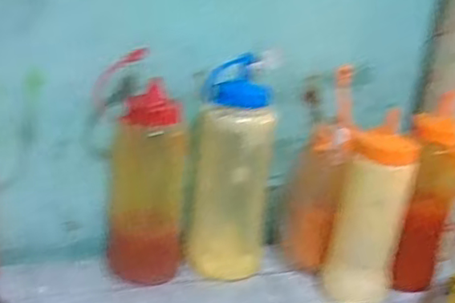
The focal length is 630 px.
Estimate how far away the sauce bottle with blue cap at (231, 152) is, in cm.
73.3
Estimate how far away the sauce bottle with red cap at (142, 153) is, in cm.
69.3
